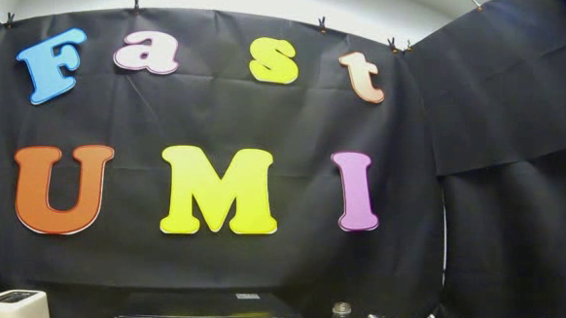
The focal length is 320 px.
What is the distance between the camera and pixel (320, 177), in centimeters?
95.7 centimeters
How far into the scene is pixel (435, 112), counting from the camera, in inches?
46.2 inches
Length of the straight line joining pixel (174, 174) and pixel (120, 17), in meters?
0.725 meters
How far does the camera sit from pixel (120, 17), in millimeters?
936 millimeters
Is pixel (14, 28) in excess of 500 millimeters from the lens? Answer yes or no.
yes
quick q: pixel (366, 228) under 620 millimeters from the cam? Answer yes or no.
no
